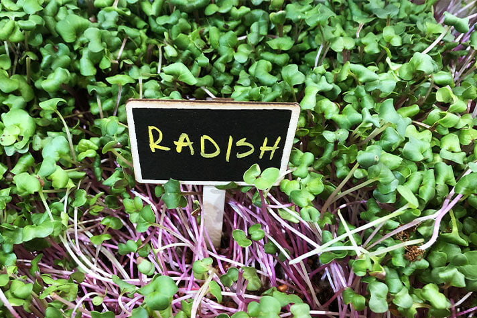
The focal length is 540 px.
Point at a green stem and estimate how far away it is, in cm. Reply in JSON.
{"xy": [338, 189], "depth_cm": 20.6}
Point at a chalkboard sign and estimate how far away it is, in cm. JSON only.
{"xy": [208, 139], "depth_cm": 20.1}
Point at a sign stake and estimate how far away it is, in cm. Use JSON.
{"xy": [214, 213], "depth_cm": 22.6}
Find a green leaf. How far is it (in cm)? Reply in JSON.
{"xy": [180, 73], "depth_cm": 22.6}
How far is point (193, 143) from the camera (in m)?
0.202
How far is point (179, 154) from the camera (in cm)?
20.6
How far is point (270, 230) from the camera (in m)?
0.230
